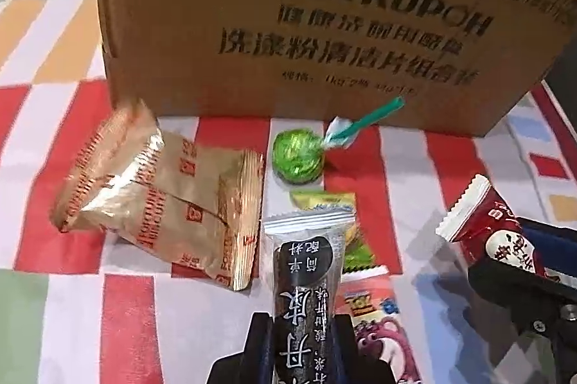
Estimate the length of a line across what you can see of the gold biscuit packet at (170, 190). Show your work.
True size ≈ 4.6 cm
Edges: (149, 254), (188, 139)
Apparent size = √((188 - 149)² + (254 - 139)²) = 121 px
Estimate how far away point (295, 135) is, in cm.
17.7
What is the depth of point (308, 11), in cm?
14.4
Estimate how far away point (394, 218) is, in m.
0.197
